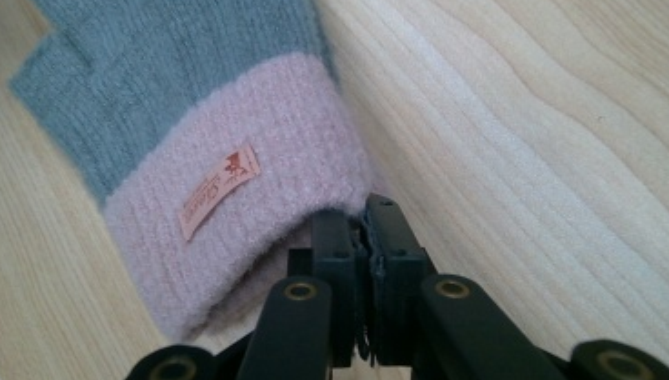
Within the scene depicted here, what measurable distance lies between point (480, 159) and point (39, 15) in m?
0.198

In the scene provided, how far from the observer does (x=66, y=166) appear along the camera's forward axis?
0.514ft

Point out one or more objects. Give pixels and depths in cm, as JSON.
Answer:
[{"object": "small orange label", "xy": [217, 193], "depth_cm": 11.8}]

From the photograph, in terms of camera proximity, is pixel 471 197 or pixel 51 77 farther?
pixel 51 77

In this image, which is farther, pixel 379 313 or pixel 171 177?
pixel 171 177

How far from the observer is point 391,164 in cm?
14.5

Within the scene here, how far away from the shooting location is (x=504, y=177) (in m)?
0.141

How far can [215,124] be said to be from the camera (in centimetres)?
12.7

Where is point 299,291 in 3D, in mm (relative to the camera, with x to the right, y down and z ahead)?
(-6, 18, 71)

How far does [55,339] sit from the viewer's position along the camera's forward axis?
14.4 centimetres

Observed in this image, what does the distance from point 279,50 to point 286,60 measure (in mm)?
12

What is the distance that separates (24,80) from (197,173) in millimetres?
106

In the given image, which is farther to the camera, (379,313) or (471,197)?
(471,197)

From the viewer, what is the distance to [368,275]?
3.30 inches

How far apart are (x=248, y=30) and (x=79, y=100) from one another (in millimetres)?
78

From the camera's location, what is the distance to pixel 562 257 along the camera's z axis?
0.134 m

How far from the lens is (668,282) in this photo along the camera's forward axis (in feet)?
0.428

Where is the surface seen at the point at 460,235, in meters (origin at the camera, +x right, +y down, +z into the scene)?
(0.044, 0.016, 0.138)
